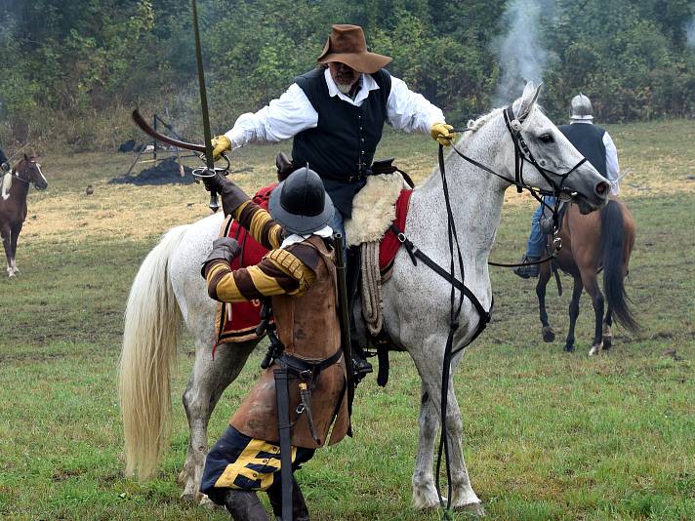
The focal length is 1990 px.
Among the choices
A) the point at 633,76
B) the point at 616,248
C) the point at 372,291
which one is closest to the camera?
the point at 372,291

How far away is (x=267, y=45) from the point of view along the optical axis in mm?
55170

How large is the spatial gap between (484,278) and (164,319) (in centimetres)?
217

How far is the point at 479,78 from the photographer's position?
169ft

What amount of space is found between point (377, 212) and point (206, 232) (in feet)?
4.40

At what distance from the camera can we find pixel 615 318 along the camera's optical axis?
19.3 meters

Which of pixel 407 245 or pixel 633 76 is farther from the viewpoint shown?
pixel 633 76

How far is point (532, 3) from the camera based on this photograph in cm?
5547

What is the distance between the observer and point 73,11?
58736 mm

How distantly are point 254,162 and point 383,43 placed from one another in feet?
29.2

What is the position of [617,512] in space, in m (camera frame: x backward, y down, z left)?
(-10.30, 1.31, -1.40)

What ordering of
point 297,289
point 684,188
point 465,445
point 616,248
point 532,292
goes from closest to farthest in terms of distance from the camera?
point 297,289
point 465,445
point 616,248
point 532,292
point 684,188

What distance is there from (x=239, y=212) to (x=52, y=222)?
30645 millimetres

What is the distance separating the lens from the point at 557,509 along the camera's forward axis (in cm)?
1046

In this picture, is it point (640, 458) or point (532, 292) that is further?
point (532, 292)

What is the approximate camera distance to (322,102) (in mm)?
10767

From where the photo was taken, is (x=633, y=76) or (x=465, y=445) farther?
(x=633, y=76)

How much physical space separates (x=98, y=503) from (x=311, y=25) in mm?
46485

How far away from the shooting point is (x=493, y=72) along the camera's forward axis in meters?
51.7

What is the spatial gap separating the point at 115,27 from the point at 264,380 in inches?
2006

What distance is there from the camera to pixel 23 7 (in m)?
58.4

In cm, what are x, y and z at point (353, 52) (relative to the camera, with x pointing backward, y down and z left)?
(-1075, -113, -3)

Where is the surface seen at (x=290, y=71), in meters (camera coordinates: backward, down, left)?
(-52.57, -4.99, 1.51)
